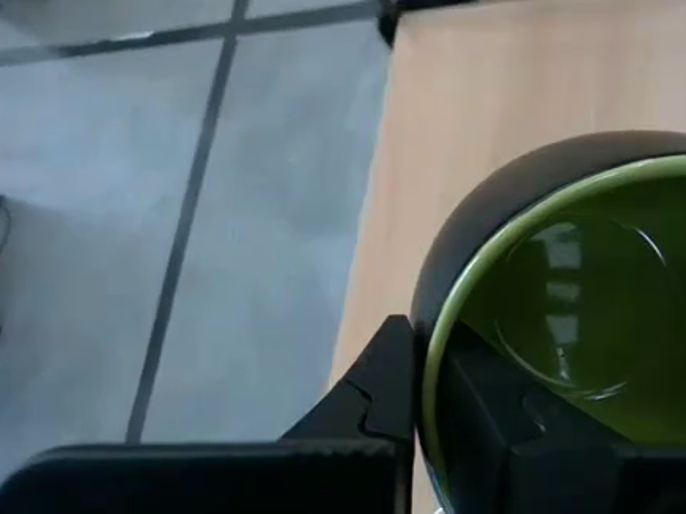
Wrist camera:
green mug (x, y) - column 666, row 329
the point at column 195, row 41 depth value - 198.4 cm
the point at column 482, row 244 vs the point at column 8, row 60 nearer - The point at column 482, row 244
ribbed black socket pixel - Not in this picture
